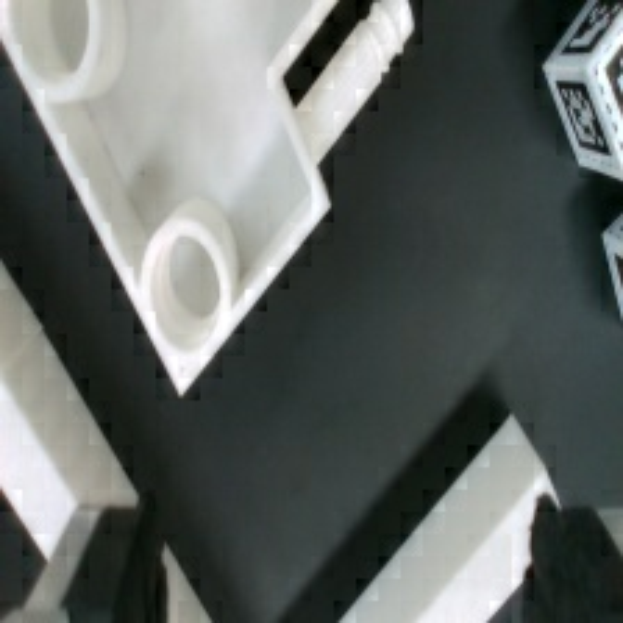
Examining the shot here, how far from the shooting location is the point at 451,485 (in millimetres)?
212

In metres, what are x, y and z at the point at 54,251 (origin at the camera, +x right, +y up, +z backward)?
(-0.111, 0.013, -0.187)

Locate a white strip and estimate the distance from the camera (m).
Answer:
(443, 529), 0.203 m

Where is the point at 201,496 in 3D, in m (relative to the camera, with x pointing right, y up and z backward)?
(-0.054, -0.051, -0.209)

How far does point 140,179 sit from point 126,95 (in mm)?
19

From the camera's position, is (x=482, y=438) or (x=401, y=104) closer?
(x=401, y=104)

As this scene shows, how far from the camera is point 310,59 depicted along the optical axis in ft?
0.582

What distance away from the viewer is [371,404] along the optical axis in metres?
0.204

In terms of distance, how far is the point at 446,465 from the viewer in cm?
21.1

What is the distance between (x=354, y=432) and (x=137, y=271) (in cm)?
10.3

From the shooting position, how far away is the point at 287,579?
0.218m

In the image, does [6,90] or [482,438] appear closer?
[6,90]

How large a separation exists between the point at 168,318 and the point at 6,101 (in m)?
0.082

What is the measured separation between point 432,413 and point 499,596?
0.051 metres

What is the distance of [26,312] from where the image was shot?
0.189 metres

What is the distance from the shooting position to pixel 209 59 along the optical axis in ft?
0.575

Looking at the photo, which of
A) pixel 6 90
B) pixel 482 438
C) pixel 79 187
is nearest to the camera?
pixel 79 187

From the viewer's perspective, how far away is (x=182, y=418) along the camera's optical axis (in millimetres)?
202
